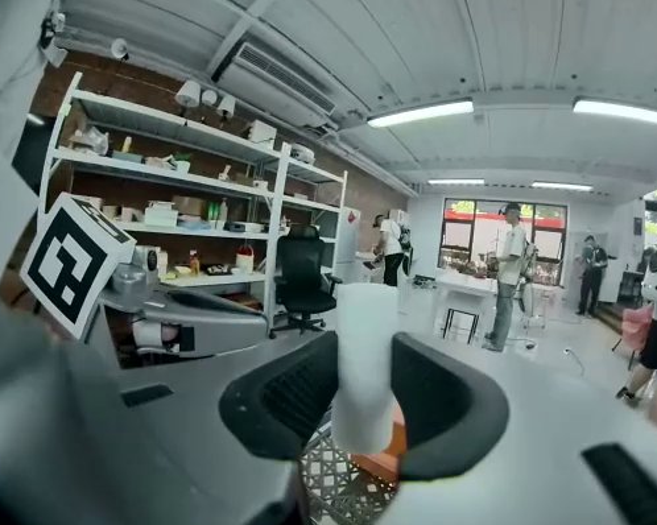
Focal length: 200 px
The range from the camera to point column 546, row 304 is 2.58 m.
The range from the camera to point column 408, row 77 is 1.43 m.
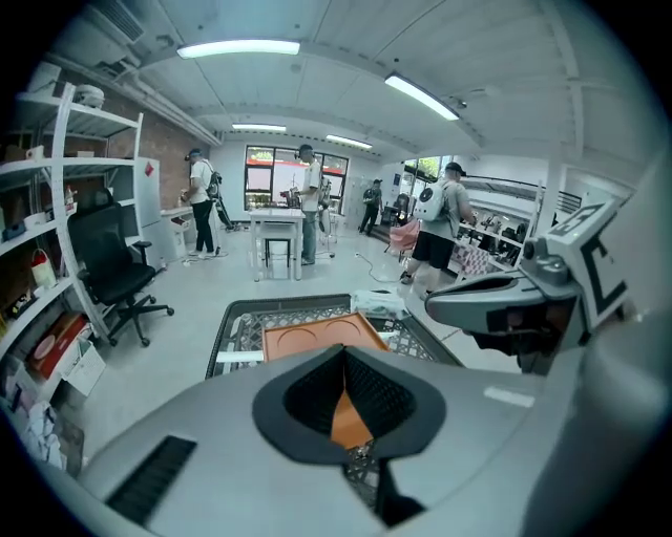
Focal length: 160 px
The range from the camera to point column 396, row 270 is 2.64 m.
The range from the camera to point column 311, row 312 is 0.51 m.
